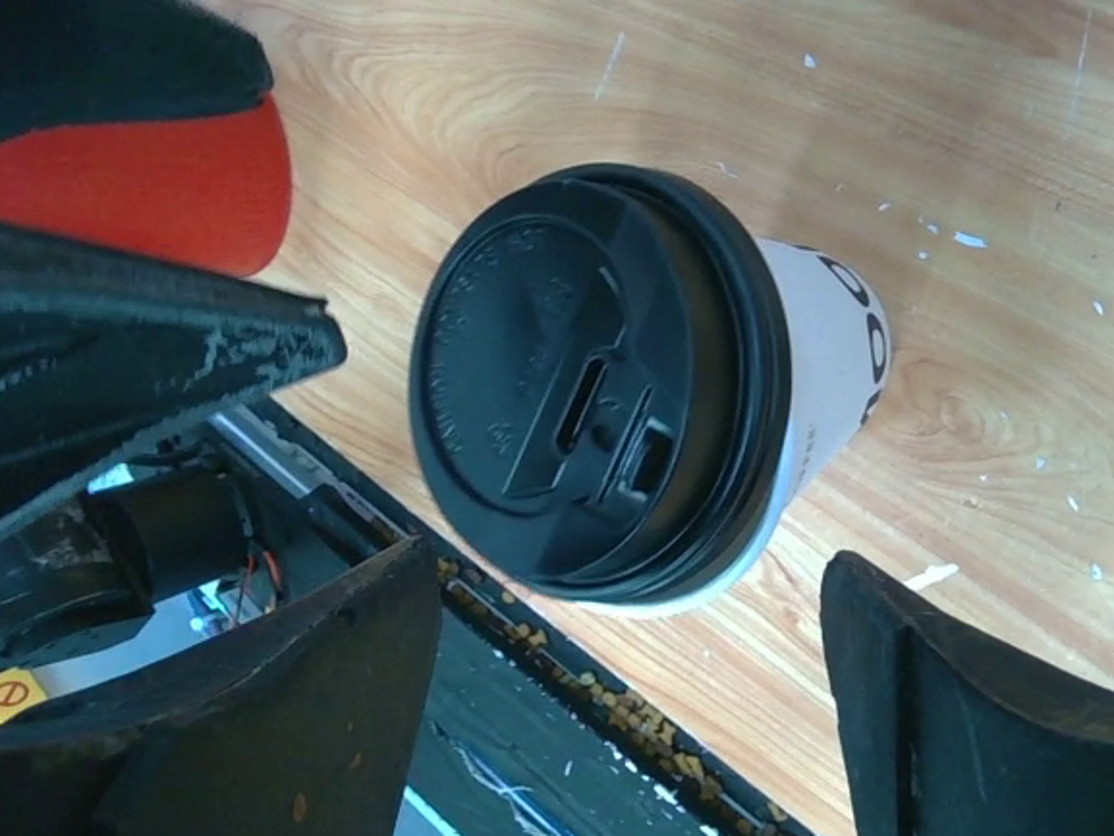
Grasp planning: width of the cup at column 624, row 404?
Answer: Roughly 3.5 inches.
